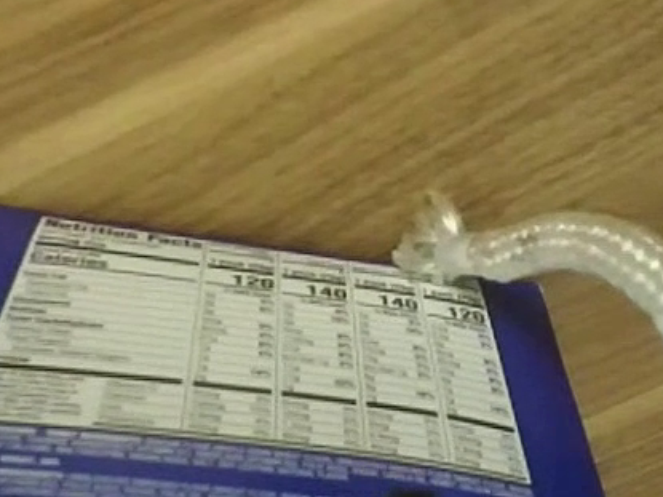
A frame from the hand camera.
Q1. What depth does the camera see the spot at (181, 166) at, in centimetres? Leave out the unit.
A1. 33.6

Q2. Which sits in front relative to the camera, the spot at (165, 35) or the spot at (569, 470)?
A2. spot at (569, 470)

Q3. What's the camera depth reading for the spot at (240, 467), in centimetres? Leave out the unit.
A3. 24.4

